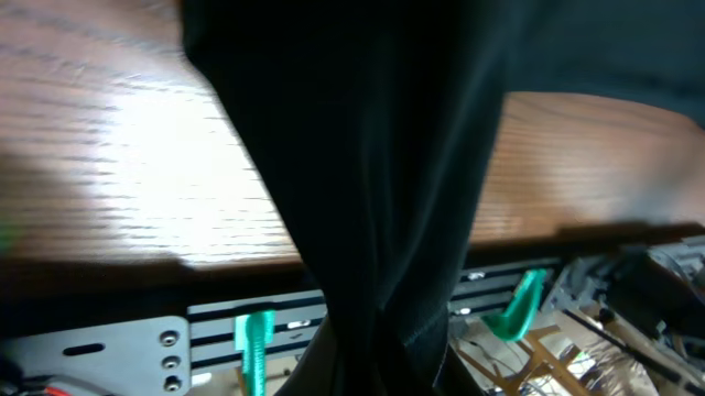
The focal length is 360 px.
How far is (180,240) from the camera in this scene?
0.19 metres

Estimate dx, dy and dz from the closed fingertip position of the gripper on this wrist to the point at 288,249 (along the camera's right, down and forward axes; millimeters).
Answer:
(-40, -3, 122)

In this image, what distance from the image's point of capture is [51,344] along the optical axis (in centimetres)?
15.5

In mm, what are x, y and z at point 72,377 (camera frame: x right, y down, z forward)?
(-128, 81, 160)

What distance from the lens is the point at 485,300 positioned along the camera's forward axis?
296 millimetres

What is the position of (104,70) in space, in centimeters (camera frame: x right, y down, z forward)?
(-9.8, -5.0, 13.8)

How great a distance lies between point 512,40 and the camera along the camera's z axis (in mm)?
196

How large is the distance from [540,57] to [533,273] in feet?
0.56

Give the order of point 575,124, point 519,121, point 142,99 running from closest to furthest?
point 142,99, point 519,121, point 575,124

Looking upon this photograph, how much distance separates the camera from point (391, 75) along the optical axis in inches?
6.68

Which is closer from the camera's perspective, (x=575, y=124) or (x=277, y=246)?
(x=277, y=246)

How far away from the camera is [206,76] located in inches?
5.96

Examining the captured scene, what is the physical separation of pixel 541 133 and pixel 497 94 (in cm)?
6.5

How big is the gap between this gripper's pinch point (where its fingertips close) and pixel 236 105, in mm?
111

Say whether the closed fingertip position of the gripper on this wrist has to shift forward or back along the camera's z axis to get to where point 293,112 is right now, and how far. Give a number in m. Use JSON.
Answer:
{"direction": "forward", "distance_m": 0.064}

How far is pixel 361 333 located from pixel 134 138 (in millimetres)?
136

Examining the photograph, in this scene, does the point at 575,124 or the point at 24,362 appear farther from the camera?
the point at 575,124

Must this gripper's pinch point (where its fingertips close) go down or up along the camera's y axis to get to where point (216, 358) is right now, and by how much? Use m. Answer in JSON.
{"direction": "down", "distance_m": 0.060}

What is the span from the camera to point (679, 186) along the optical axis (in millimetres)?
376

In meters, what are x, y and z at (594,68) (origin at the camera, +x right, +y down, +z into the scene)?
(0.159, -0.087, 0.236)

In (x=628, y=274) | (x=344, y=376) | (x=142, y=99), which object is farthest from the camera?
(x=628, y=274)

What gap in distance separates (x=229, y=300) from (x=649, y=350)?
374 mm

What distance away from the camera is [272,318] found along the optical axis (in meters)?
0.21

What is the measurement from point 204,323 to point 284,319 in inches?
1.80

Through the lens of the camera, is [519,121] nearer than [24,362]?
No

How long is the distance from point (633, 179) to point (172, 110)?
384 millimetres

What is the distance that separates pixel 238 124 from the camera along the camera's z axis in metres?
0.16
